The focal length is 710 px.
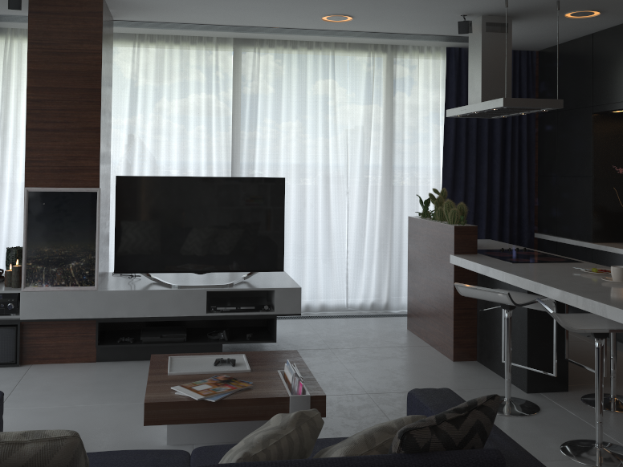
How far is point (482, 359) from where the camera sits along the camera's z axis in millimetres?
5117

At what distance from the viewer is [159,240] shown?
203 inches

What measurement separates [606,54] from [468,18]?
50.5 inches

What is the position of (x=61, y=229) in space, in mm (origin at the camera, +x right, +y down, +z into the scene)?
(-1713, -26, 4859)

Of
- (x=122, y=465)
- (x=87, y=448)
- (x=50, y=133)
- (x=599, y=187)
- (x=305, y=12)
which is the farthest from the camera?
(x=599, y=187)

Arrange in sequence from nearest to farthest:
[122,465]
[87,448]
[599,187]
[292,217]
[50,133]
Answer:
[122,465], [87,448], [50,133], [599,187], [292,217]

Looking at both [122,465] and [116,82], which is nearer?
[122,465]

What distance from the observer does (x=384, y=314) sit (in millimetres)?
6772

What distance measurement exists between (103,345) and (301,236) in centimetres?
229

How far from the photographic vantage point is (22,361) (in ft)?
16.1

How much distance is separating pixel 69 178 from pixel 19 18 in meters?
1.68

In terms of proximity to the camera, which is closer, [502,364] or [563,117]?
[502,364]

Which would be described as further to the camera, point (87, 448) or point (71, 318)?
point (71, 318)

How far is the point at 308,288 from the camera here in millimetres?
6786

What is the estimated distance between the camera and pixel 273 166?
6566 mm

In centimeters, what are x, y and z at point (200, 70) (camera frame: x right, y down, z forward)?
(-103, -150, 640)

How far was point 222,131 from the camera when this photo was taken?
21.4ft

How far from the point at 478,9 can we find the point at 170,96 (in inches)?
112

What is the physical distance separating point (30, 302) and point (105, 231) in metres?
0.81

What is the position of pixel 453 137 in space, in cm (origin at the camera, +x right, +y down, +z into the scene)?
(137, -92, 680)

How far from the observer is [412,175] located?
22.4 feet

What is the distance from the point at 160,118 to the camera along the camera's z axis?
636 cm

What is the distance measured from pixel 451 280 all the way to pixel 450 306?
19 centimetres
